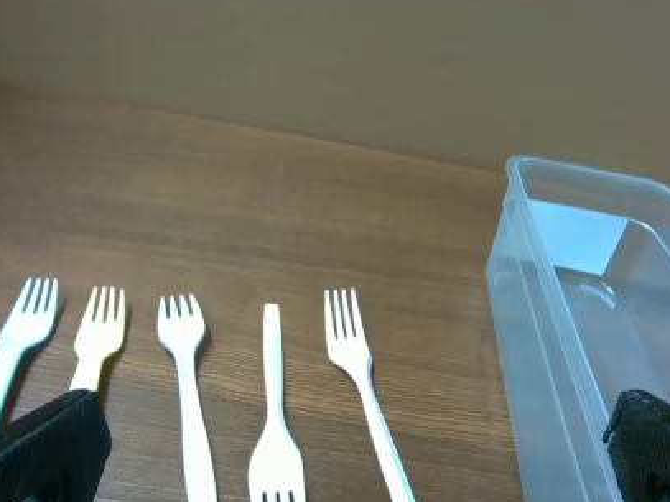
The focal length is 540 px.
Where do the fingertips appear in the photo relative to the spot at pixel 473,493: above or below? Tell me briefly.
The fingertips appear above the spot at pixel 473,493 in the photo.

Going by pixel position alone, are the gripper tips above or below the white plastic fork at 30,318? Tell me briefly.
The gripper tips appear below the white plastic fork at 30,318 in the photo.

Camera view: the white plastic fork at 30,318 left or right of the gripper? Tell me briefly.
For the white plastic fork at 30,318, it's left.

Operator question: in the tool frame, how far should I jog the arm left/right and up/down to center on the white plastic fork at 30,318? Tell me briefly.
Shift 200 mm to the left and 117 mm down.

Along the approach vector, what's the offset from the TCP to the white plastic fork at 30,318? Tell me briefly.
Approx. 190 mm.

